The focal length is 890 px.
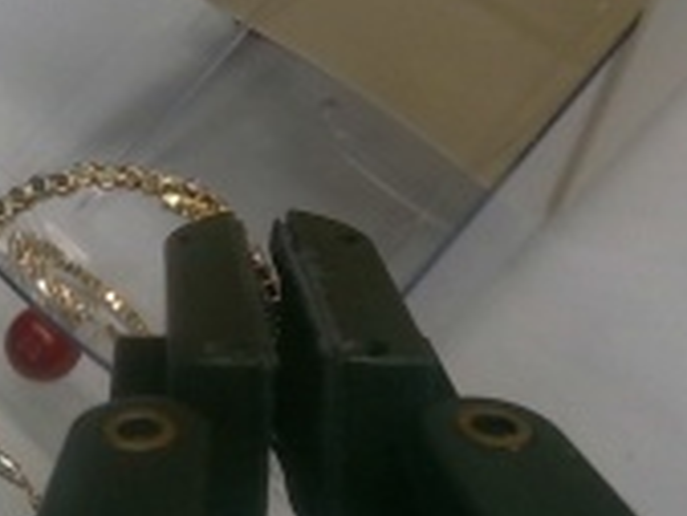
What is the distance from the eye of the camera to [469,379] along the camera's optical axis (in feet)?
0.715

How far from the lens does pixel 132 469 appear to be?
66 mm

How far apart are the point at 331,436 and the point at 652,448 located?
0.152 metres

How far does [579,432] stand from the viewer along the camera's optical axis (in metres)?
0.213

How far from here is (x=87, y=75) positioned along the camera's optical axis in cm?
25.9

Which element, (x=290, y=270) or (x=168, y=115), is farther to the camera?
(x=168, y=115)

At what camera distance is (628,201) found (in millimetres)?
244

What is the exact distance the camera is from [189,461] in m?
0.068

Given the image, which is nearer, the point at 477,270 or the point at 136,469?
the point at 136,469

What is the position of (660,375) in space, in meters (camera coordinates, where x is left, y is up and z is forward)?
(-0.071, -0.027, 0.221)

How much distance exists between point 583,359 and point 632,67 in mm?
75

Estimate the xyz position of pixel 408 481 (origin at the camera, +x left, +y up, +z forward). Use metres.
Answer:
(-0.005, -0.019, 0.077)

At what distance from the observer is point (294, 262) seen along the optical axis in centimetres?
9.8

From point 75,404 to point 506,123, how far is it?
0.128 m

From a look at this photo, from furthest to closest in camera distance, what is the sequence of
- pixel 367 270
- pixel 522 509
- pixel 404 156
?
pixel 404 156 → pixel 367 270 → pixel 522 509

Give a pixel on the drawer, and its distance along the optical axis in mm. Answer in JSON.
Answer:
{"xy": [278, 136], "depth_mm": 250}

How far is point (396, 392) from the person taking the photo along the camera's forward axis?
78mm

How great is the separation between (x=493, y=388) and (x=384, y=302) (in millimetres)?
134
